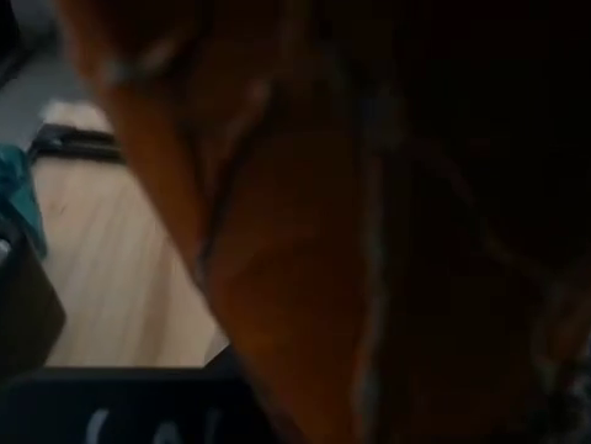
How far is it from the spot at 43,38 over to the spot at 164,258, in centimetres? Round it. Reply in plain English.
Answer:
distance from the spot at 43,38 to the spot at 164,258 is roughly 309 centimetres
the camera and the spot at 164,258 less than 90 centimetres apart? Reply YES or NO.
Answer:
YES
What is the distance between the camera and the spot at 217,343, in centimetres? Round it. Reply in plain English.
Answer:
In this image, the depth of the spot at 217,343 is roughly 51 centimetres.
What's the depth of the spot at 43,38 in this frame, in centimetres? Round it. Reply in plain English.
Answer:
Along the camera's viewing axis, the spot at 43,38 is 281 centimetres out.
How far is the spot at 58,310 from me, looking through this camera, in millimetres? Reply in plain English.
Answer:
The depth of the spot at 58,310 is 466 millimetres.
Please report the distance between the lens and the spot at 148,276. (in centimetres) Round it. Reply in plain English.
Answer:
The spot at 148,276 lies at roughly 57 centimetres from the camera.
